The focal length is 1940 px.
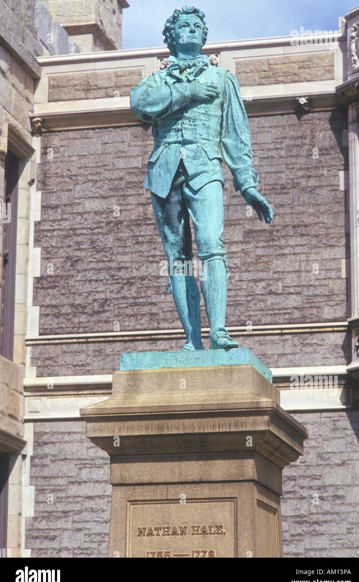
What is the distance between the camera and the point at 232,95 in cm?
1534

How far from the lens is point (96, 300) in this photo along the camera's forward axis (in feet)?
91.4

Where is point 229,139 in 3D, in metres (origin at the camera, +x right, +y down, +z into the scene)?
(0.40, -1.21, 15.42)

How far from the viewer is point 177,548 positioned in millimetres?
13124

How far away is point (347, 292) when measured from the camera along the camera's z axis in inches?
1051

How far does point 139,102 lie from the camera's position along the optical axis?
48.8 ft

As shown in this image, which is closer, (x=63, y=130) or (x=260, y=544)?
(x=260, y=544)

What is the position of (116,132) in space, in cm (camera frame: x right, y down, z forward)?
(-93, -236, 2887)

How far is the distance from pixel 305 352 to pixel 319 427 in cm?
116

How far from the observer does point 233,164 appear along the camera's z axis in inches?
604

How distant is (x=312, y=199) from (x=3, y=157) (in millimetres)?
4403

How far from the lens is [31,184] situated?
29.0 meters

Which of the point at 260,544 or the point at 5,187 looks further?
the point at 5,187

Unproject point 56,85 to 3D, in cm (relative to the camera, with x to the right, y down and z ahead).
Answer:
(-186, -310, 2931)

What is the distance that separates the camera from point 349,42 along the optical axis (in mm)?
27446

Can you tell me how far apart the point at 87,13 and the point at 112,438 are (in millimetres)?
22807

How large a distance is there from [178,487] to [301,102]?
15.0 meters

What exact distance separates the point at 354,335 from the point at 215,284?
38.2 ft

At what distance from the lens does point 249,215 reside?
27.6 m

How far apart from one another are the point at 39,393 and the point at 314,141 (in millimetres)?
5327
